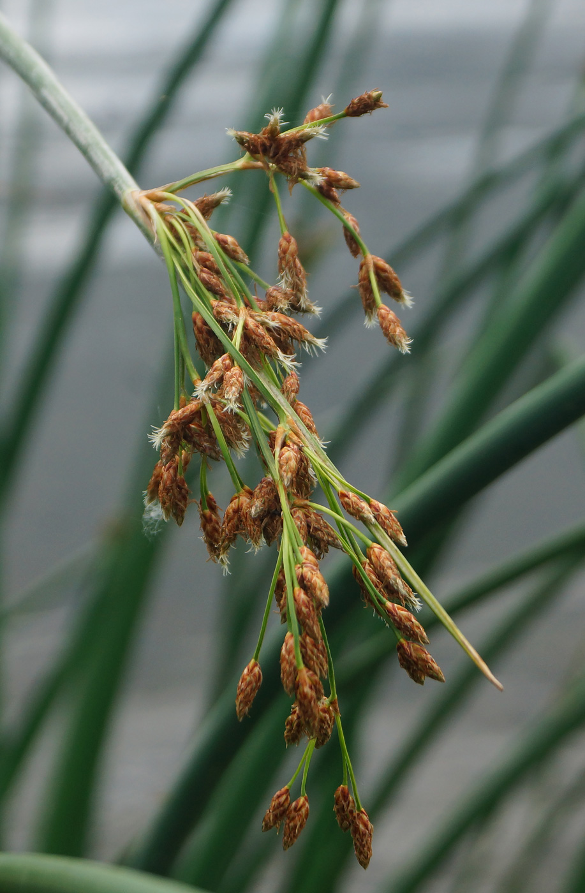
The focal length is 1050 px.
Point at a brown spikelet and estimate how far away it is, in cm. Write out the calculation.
Position in the image: (366, 290)
Opposite edges: (366, 254), (370, 325)
Size in pixels = √((370 - 366)² + (325 - 254)²) = 71 px
Actual size ≈ 1.1 cm
Distance = focal length · actual size / size in pixels = 1050 · 1.1 / 71 = 16.3 cm
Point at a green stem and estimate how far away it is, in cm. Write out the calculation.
Position in the image: (268, 605)
Opposite edges: (256, 660), (281, 550)
Size in pixels = √((281 - 256)² + (660 - 550)²) = 113 px
Actual size ≈ 1.4 cm
Distance = focal length · actual size / size in pixels = 1050 · 1.4 / 113 = 13.0 cm
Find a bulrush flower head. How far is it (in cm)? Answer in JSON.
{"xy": [247, 689], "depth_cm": 13.4}
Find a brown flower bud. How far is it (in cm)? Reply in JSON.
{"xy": [211, 526], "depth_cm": 14.6}
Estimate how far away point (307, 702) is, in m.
0.122
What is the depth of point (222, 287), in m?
0.143
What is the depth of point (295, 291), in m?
0.154
